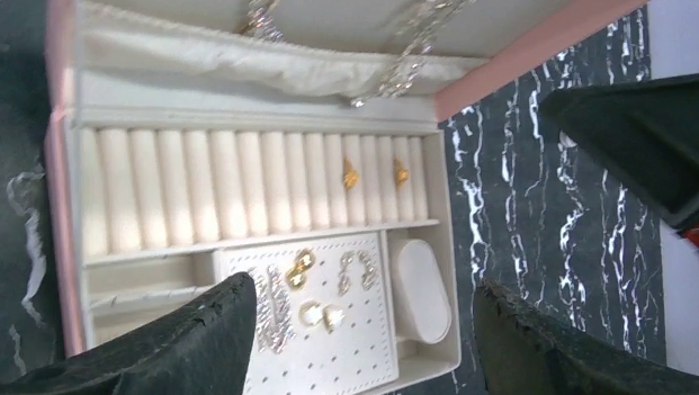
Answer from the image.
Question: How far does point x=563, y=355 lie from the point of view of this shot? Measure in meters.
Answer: about 0.081 meters

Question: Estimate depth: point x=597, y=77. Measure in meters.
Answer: about 0.611 meters

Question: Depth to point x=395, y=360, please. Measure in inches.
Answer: about 12.0 inches

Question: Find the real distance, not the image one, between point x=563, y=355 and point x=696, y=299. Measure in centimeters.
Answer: about 76.7 centimeters

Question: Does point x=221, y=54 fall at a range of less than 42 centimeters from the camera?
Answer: yes

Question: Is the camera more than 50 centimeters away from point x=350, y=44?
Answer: no

